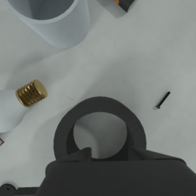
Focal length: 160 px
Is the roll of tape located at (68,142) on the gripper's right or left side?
Should be left.
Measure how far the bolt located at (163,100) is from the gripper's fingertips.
0.115 m away.
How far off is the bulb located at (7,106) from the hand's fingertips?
I estimate 0.123 m.
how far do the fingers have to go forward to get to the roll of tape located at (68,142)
0.045 m more.
